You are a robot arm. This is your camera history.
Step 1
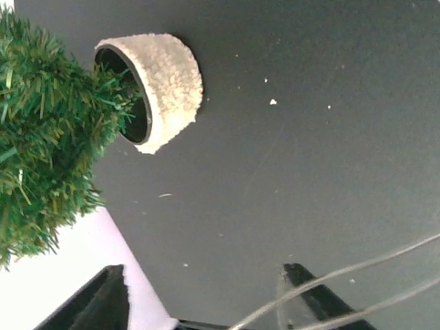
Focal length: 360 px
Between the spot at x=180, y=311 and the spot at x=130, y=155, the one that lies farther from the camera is the spot at x=180, y=311.
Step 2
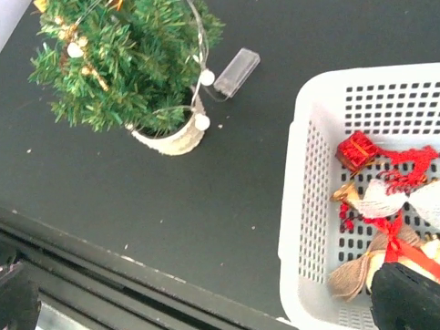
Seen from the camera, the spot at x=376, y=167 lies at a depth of 17 inches.
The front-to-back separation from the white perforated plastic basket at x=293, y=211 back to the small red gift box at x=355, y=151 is 3 inches.
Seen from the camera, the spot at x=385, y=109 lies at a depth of 16 inches.
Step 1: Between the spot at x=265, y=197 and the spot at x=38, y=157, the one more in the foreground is the spot at x=38, y=157.
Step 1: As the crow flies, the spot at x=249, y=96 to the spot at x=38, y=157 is 7 inches.
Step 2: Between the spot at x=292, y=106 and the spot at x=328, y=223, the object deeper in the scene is the spot at x=292, y=106.
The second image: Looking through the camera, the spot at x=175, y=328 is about 17 inches away.
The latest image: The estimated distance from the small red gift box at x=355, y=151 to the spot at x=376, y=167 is 2 inches.
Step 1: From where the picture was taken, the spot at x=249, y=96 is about 12 inches away.
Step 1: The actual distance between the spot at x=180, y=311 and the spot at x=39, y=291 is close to 12 inches.
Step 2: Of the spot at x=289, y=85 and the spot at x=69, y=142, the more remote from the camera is the spot at x=69, y=142.
